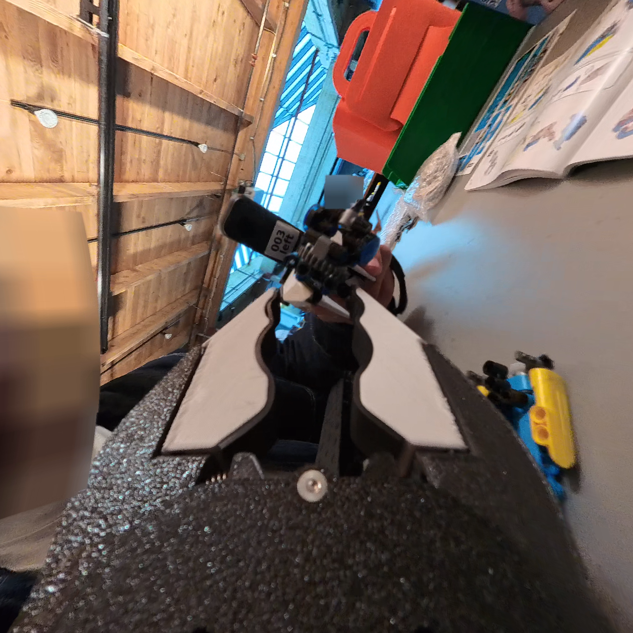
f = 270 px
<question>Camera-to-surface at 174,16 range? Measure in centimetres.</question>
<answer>259.7</answer>
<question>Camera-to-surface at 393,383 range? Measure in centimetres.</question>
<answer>7.8</answer>
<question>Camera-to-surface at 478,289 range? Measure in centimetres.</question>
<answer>21.5</answer>
